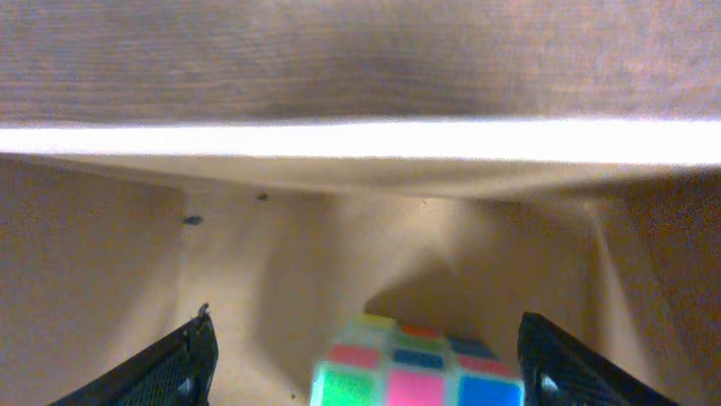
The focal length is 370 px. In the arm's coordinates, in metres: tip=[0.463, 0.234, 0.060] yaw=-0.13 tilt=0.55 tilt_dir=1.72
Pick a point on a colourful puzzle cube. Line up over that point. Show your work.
Colourful puzzle cube: pixel (397, 379)
Spot straight below the gripper: (383, 296)
Gap right in the image ≈ 0.010 m
Gap up in the image ≈ -0.014 m
Image right, in the arm's axes = (cos(yaw), sin(yaw)) = (cos(-0.13), sin(-0.13)) = (0.992, -0.130)
Image up, in the arm's axes = (-sin(yaw), cos(yaw)) = (0.130, 0.992)
Move = gap right * image right + gap up * image up = 0.010 * (0.992, -0.130) + (-0.014) * (0.130, 0.992) = (0.008, -0.015) m
New position = tip + move = (0.463, 0.234) + (0.008, -0.015) = (0.471, 0.219) m
Distance to move = sqrt(0.008^2 + (-0.015)^2) = 0.017 m
Already lined up (within 0.02 m)? 0.017 < 0.02, so yes
